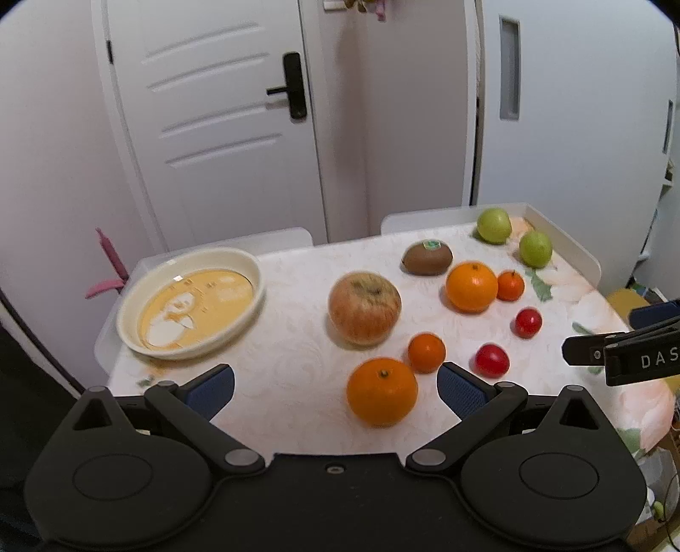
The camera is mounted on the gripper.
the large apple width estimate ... 0.069 metres
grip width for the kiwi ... 0.047 metres
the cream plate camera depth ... 0.342 metres
